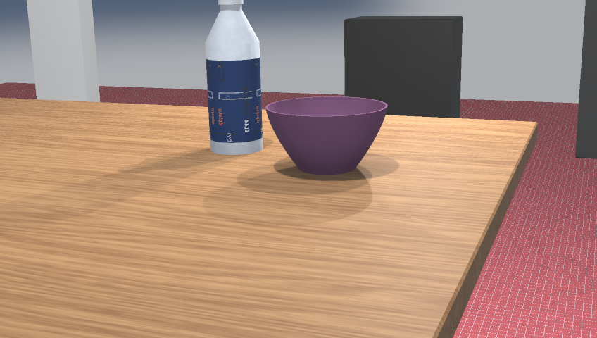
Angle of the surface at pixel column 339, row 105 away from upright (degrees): 16 degrees
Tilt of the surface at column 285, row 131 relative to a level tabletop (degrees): 68 degrees
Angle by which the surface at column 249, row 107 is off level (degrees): 90 degrees
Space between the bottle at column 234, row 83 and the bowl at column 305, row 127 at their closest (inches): 2.1 inches
